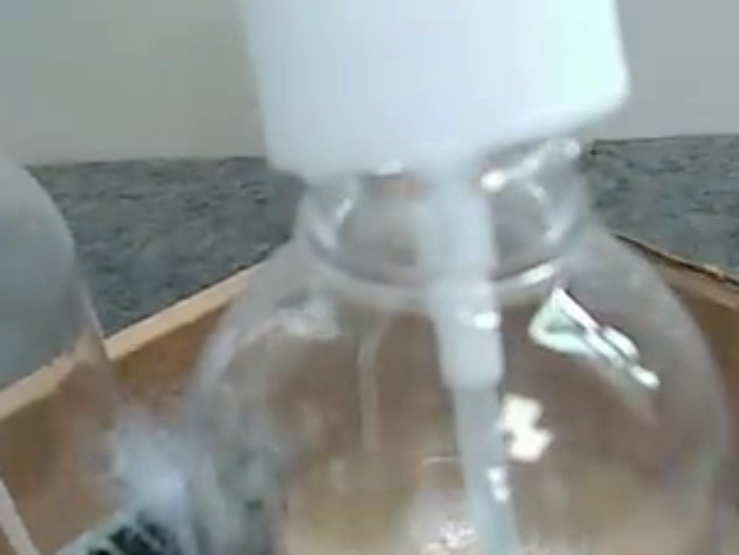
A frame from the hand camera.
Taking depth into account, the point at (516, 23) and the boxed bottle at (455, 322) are 22 mm apart.
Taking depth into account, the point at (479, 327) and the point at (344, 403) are 12 mm apart.
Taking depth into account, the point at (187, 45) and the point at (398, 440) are 266 mm apart.
